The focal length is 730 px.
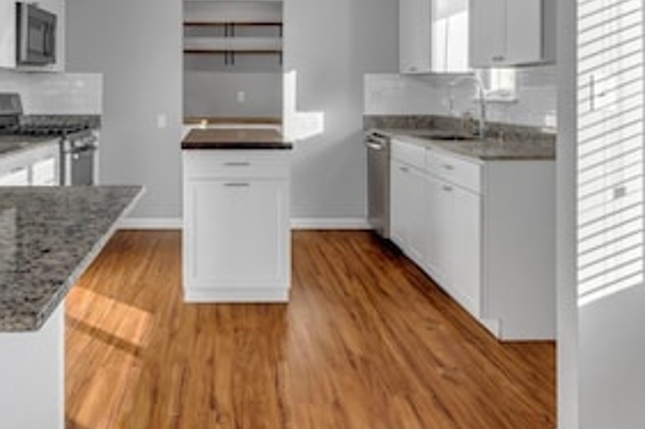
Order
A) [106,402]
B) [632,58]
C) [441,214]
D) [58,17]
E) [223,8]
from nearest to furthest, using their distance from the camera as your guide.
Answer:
[632,58] < [106,402] < [441,214] < [58,17] < [223,8]

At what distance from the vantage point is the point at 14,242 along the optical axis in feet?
4.30

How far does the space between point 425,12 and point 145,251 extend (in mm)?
2809

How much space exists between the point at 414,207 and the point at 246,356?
201cm

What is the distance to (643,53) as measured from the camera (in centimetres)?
244

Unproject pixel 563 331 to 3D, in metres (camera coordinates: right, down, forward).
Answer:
(0.80, 0.38, 2.66)

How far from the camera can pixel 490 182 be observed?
3.76 m

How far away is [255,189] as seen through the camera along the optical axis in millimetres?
4264

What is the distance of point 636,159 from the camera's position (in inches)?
98.2

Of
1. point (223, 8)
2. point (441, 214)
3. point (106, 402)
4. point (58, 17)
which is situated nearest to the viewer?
point (106, 402)

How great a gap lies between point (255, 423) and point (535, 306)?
1.71 metres

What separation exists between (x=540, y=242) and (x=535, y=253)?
61 mm

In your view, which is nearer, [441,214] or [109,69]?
[441,214]

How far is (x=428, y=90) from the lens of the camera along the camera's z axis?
6.42 m

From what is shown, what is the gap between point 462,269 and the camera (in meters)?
4.17

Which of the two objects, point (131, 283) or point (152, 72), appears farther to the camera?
point (152, 72)

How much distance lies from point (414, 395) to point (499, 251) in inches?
39.2

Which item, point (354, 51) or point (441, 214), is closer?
point (441, 214)

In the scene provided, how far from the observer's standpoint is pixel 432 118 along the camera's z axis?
647 cm

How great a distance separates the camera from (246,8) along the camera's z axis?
747 cm

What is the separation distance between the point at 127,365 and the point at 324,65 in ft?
12.7

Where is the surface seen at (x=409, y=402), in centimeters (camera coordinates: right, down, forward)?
(33, 73, 308)

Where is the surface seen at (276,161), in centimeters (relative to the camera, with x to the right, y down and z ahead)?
(-28, -32, 424)
